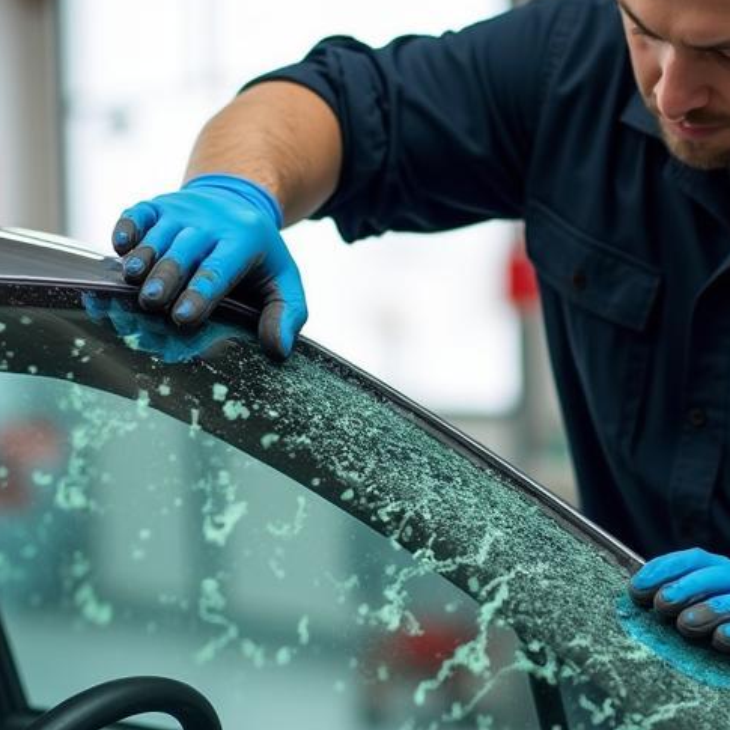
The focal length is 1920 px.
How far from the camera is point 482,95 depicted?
5.48ft

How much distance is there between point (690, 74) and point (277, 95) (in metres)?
0.40

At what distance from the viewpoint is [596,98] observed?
1.63m

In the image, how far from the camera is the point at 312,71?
5.51ft

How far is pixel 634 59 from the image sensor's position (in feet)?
4.76

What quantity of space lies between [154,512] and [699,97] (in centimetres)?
50

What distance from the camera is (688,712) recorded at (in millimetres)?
1020

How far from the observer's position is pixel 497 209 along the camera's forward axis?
176 centimetres

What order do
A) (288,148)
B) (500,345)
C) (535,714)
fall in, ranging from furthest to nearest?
(500,345) → (288,148) → (535,714)

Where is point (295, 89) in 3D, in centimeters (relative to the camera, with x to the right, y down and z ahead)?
(-6, -23, 164)

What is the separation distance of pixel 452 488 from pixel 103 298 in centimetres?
23

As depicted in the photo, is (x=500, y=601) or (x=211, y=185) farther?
(x=211, y=185)

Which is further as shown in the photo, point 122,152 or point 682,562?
point 122,152

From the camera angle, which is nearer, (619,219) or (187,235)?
(187,235)

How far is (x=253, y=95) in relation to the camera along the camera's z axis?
1.65 m

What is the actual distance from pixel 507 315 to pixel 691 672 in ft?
14.1

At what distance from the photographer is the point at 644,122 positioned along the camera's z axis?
61.6 inches

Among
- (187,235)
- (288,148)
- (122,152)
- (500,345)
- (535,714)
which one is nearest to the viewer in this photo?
(535,714)

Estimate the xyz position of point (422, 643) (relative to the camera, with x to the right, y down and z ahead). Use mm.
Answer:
(32, 156, 1075)

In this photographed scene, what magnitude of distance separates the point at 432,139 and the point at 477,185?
0.22 ft

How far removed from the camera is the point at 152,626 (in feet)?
4.18

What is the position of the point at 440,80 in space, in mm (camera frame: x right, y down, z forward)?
(66, -246, 1672)

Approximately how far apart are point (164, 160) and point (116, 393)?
602cm
